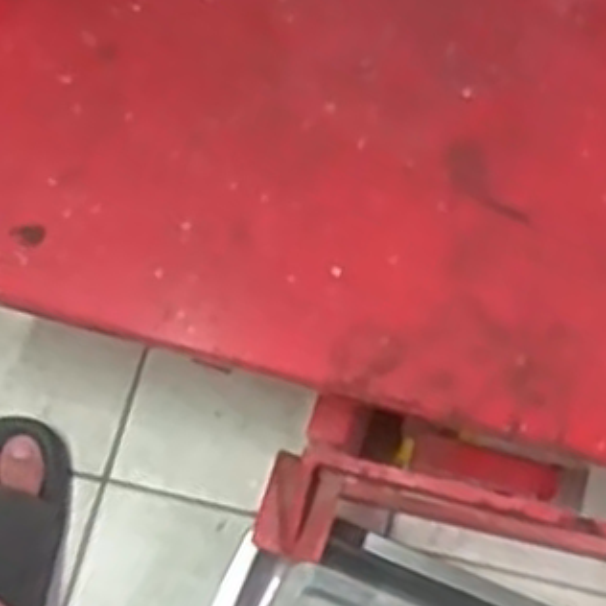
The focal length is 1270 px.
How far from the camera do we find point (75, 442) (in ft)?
3.05

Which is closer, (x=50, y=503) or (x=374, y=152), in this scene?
(x=374, y=152)

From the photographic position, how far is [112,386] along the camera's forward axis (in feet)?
3.06

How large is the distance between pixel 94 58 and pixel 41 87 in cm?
4.0

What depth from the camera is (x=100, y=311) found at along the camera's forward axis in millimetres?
769

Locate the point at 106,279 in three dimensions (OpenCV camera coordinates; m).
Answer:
(-0.118, -0.015, 0.775)

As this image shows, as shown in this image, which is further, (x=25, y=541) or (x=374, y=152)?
(x=25, y=541)

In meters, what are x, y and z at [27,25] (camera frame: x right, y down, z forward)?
(-0.185, -0.187, 0.865)

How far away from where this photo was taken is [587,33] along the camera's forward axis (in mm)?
825

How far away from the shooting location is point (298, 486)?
772 millimetres

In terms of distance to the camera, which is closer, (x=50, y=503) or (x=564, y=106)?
(x=564, y=106)

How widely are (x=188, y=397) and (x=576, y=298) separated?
0.31m

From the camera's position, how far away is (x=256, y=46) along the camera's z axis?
0.83 m

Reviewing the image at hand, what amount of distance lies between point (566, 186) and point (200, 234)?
0.749ft

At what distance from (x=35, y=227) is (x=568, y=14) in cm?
37.3

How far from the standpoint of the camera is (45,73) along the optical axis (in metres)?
0.85

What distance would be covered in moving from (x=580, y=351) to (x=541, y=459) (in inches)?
5.48

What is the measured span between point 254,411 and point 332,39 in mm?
272

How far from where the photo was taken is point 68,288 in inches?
30.54

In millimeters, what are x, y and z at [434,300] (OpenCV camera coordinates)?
(78, -2, 749)

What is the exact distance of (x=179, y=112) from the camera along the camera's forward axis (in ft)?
2.71
